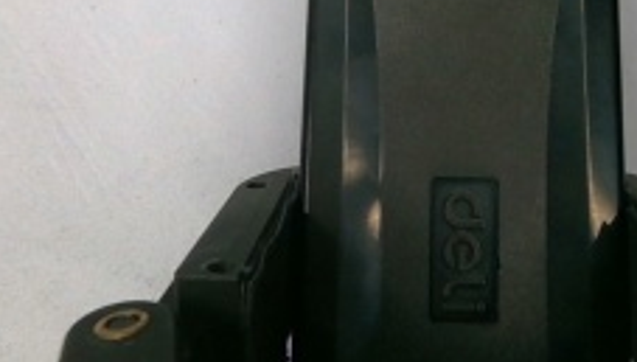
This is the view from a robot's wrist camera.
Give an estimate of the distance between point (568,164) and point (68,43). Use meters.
0.108 meters
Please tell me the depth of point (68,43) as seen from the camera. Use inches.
5.4 inches
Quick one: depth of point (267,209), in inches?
3.2 inches
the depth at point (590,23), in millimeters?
78 millimeters
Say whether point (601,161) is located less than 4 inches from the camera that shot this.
yep
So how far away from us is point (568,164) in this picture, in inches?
3.0 inches
